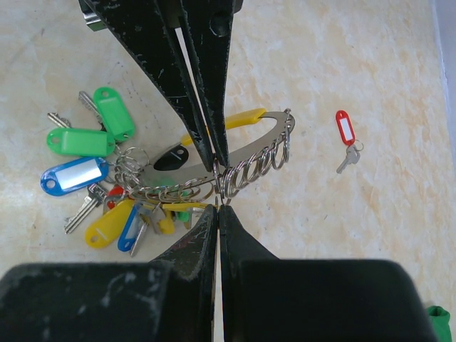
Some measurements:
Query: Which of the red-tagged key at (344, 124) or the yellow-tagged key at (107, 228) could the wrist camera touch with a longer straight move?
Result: The red-tagged key.
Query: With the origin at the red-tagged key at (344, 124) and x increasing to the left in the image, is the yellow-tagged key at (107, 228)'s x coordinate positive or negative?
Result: Positive.
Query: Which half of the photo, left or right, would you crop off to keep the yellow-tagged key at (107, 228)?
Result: Right.
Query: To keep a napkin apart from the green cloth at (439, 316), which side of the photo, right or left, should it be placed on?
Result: Left.
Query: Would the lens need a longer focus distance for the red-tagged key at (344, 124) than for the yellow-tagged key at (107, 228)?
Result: Yes.
